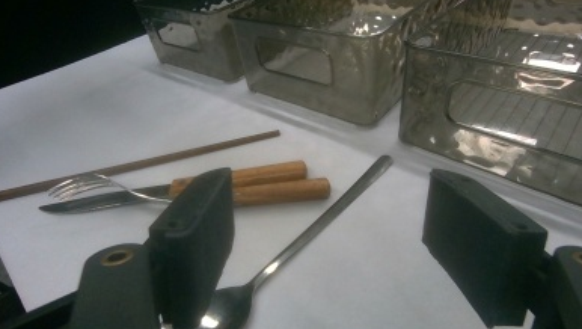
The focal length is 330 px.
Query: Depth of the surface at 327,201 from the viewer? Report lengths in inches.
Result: 8.6 in, roughly.
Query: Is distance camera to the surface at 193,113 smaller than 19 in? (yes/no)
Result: yes
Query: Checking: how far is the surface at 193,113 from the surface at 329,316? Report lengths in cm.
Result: It's about 24.0 cm.
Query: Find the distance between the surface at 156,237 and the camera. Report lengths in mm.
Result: The surface at 156,237 sits about 68 mm away.
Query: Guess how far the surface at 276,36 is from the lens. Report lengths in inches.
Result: It's about 10.7 in away.
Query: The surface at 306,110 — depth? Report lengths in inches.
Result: Maybe 12.0 in.
